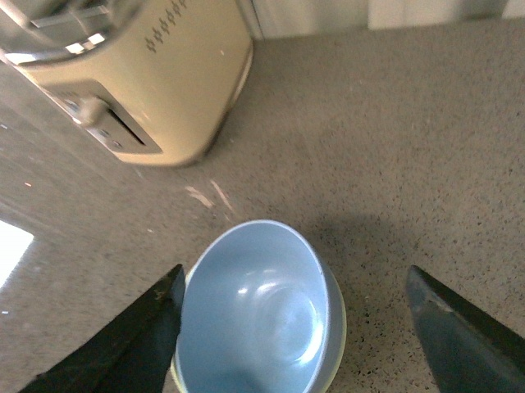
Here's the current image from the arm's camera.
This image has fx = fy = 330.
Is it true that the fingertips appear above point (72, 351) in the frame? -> Yes.
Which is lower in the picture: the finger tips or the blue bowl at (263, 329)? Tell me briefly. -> In the picture, the blue bowl at (263, 329) appears lower than the finger tips.
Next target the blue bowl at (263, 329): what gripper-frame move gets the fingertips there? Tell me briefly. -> 0.8cm left, 16.5cm down and 11.0cm forward.
